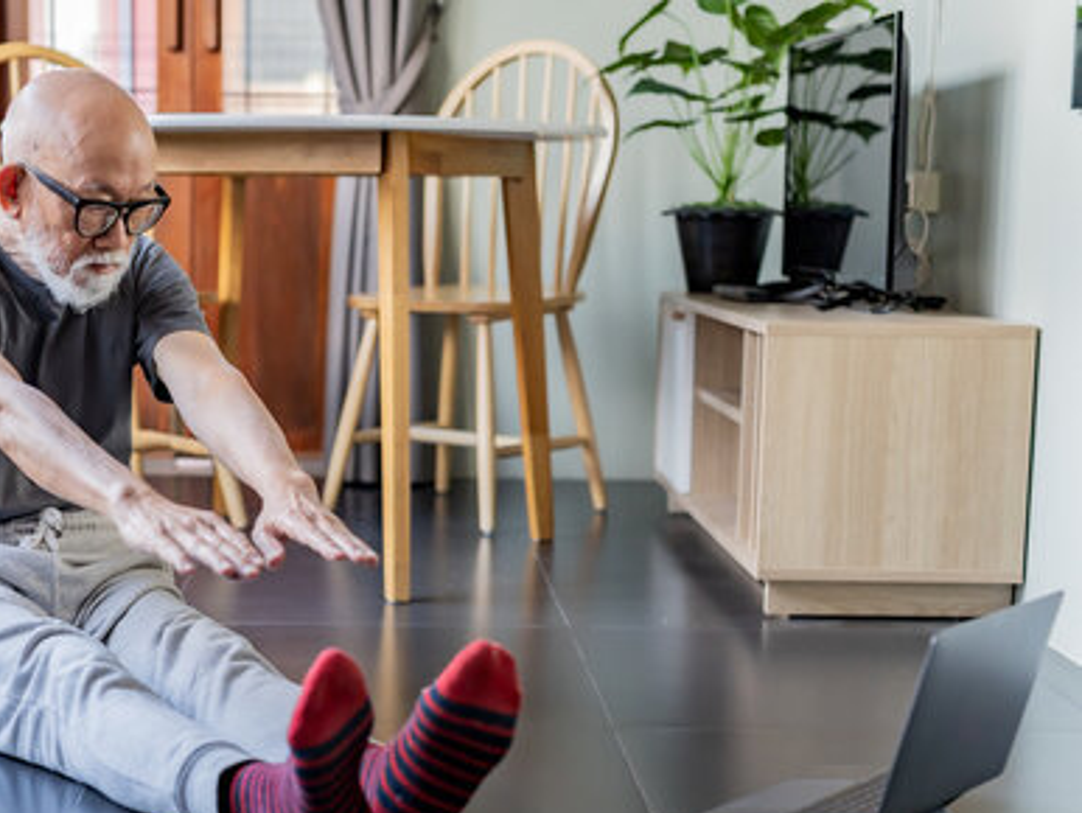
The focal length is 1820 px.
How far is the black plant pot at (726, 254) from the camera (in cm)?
371.3
